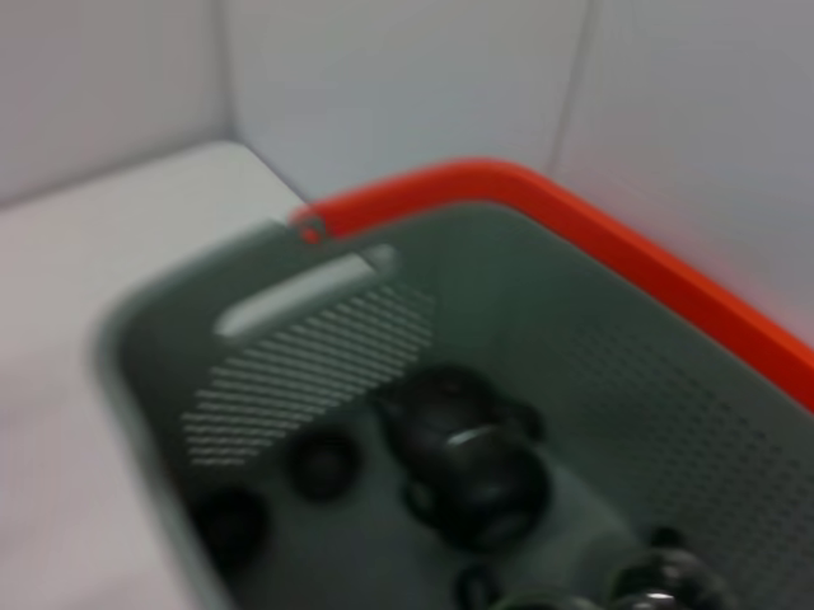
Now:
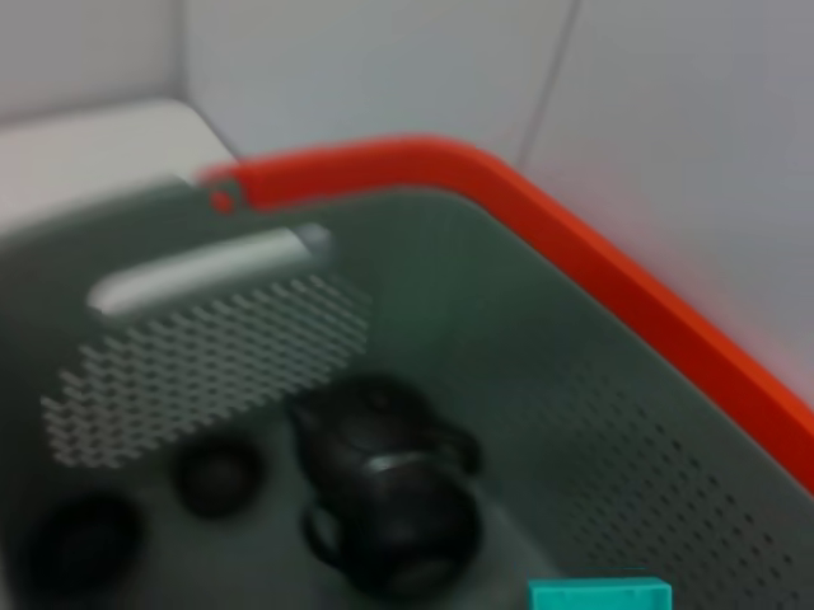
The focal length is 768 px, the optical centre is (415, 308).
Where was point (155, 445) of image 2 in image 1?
[269, 443]
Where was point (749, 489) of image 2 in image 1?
[774, 425]
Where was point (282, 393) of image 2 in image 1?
[366, 388]
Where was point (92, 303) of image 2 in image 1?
[217, 331]
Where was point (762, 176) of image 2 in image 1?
[754, 166]
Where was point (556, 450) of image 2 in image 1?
[608, 412]
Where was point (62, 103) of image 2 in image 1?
[133, 156]
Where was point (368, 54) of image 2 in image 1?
[405, 88]
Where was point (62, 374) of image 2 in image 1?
[198, 392]
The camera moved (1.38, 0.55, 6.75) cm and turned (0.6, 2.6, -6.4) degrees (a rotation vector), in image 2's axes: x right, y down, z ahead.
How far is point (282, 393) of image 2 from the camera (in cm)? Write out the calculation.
Match in image 1: (366, 388)
Lens distortion: small
Corrected for the turn = (366, 388) rotated by (-0.6, -2.6, 6.4) degrees = (322, 389)
Shift in x = 322 - 282 = 40 px
Pixels from centre = 322 - 415 = -93 px
Depth = (focal length * move right - pixels from centre * move ahead) / shift = (768 * 1.38 - (-93) * 6.75) / 40 = (1059.84 - (-627.75)) / 40 = 1687.59 / 40 = 42.2 cm
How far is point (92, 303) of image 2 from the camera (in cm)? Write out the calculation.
Match in image 1: (217, 331)
Lens distortion: small
Corrected for the turn = (217, 331) rotated by (-0.6, -2.6, 6.4) degrees = (178, 315)
Shift in x = 178 - 92 = 86 px
Pixels from centre = 178 - 415 = -237 px
Depth = (focal length * move right - pixels from centre * move ahead) / shift = (768 * 1.38 - (-237) * 6.75) / 86 = (1059.84 - (-1599.75)) / 86 = 2659.59 / 86 = 30.9 cm
